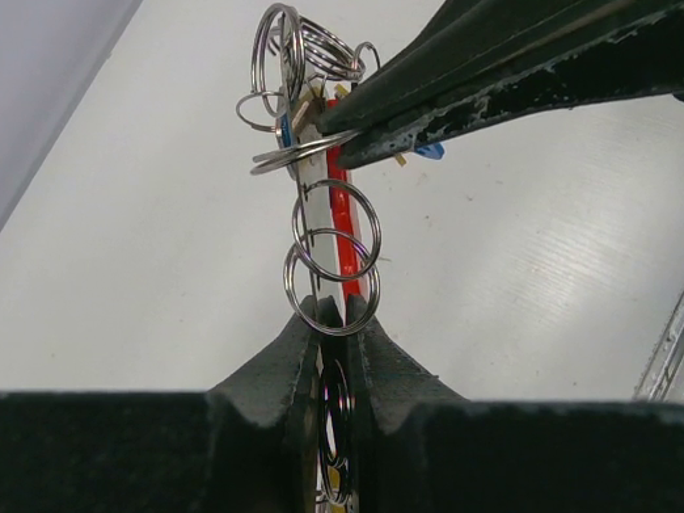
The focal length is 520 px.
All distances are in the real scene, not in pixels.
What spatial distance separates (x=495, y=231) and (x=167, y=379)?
354mm

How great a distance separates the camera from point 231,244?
21.20 inches

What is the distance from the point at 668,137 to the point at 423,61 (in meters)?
0.448

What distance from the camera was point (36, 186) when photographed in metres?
0.645

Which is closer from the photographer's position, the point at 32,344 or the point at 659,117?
the point at 659,117

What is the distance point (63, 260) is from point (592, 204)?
57.1 cm

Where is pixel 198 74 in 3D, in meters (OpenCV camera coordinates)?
(-0.173, -0.220, 0.610)

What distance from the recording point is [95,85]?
2.162 ft

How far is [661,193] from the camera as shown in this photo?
0.430m

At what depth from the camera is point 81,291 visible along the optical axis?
22.92 inches

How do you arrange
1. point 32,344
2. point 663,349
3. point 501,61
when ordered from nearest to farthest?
point 501,61 → point 663,349 → point 32,344

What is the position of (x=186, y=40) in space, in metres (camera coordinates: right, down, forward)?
(-0.194, -0.270, 0.630)

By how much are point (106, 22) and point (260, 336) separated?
48.7cm

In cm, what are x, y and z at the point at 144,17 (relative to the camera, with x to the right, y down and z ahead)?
(-26.0, -31.5, 66.3)

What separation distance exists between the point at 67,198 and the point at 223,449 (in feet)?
2.241

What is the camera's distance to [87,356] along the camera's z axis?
1.833 feet

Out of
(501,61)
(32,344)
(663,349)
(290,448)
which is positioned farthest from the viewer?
(32,344)

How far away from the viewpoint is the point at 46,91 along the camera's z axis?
2.139 ft

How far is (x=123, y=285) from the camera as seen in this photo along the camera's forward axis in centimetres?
56.7

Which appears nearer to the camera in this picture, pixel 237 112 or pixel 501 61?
pixel 501 61

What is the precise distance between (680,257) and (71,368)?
1.975 ft

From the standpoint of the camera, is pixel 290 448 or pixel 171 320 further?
pixel 171 320

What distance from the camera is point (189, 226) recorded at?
0.560 metres
